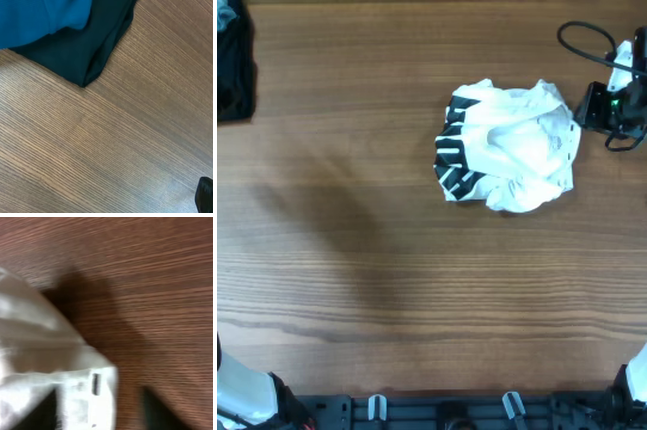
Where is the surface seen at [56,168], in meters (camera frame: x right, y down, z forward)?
(-0.062, 0.076, 0.260)

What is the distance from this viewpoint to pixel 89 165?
0.275m

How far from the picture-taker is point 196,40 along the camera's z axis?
1.115 feet

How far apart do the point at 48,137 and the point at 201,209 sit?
7.81 inches

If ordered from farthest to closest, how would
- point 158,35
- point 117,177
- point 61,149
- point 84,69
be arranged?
point 158,35, point 117,177, point 61,149, point 84,69

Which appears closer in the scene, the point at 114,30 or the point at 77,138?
the point at 114,30

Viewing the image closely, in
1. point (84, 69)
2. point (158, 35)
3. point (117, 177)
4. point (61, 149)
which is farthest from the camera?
point (158, 35)

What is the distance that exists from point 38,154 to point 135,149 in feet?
0.420

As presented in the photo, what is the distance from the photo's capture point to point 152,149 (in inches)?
12.15

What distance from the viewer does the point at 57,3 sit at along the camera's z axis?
19.1cm

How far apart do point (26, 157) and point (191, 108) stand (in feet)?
0.805

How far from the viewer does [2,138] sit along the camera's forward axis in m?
0.239

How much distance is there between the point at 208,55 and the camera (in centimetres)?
34.7

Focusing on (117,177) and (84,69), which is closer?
(84,69)

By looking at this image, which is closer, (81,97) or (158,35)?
(81,97)

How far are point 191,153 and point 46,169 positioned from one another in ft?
0.707

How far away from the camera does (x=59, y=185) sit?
0.261 metres

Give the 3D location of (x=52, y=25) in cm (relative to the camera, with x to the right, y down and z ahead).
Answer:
(-5.1, -7.6, 20.2)

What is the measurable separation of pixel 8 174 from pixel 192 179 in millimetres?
262

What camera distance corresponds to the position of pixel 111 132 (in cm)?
28.7

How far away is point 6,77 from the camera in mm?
243

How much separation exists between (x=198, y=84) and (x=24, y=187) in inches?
11.19

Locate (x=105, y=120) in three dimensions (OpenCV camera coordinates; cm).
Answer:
(-0.2, 1.9, 28.4)
